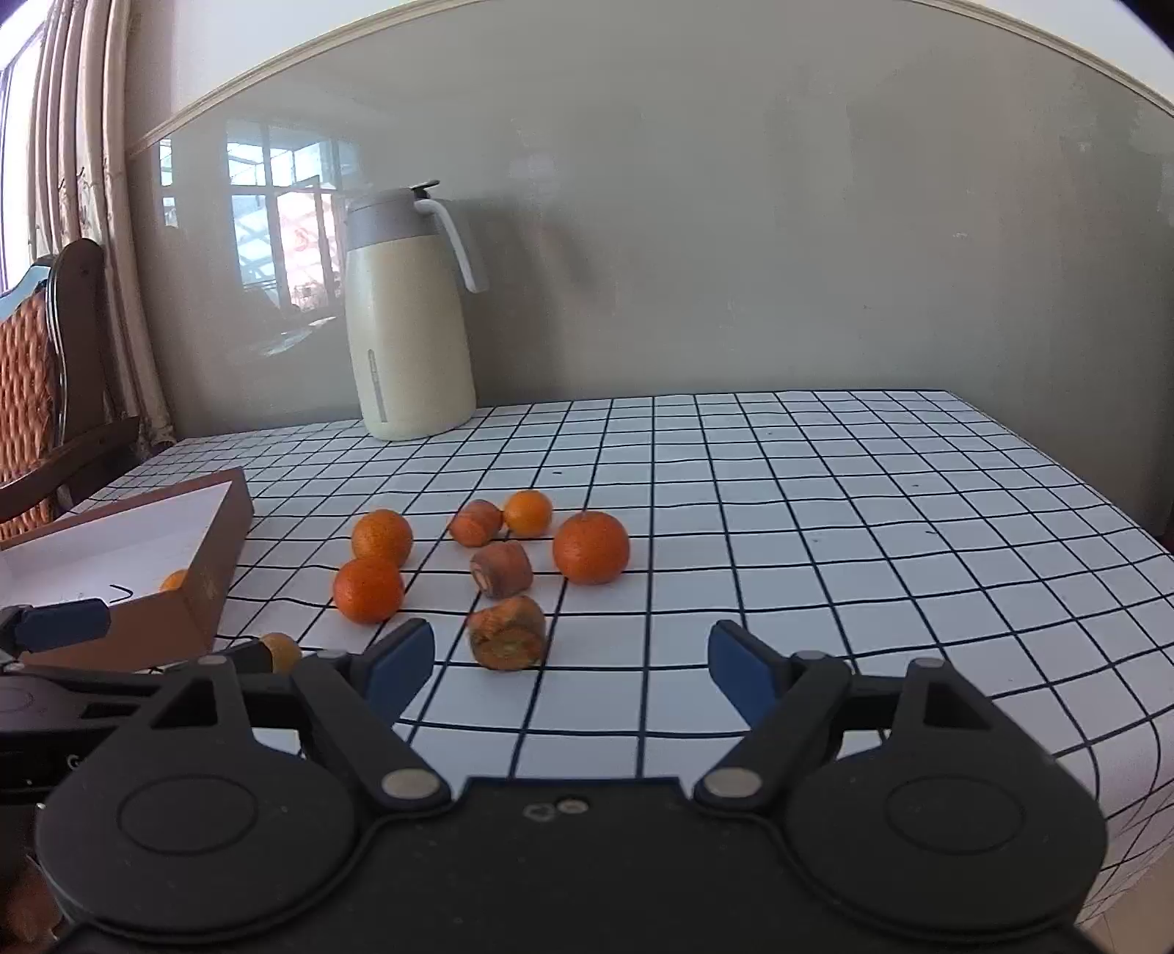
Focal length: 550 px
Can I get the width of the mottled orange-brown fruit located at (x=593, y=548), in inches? Edge to edge, the mottled orange-brown fruit located at (x=593, y=548) spans 1.7 inches.
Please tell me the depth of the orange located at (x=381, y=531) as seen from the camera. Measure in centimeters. Along the camera's viewing axis, the orange located at (x=381, y=531) is 32.0 centimeters out.
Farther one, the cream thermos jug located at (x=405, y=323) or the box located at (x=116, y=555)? Of the cream thermos jug located at (x=405, y=323) and the box located at (x=116, y=555), the one farther from the camera is the cream thermos jug.
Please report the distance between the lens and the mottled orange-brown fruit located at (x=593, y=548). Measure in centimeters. From the viewpoint of this photo, the mottled orange-brown fruit located at (x=593, y=548) is 29.1 centimeters away.
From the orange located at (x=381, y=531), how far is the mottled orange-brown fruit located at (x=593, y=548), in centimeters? The distance separating the orange located at (x=381, y=531) and the mottled orange-brown fruit located at (x=593, y=548) is roughly 13.1 centimeters.
